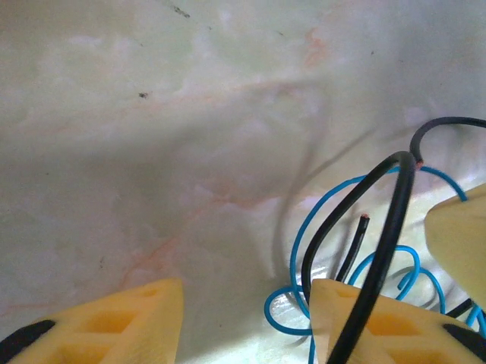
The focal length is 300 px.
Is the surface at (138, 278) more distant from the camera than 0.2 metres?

no

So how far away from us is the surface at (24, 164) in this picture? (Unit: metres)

0.08 metres

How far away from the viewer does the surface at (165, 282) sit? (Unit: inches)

3 inches

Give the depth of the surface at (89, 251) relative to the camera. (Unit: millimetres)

88 millimetres

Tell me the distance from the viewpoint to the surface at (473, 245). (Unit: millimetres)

79 millimetres

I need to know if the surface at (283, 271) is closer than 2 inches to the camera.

no

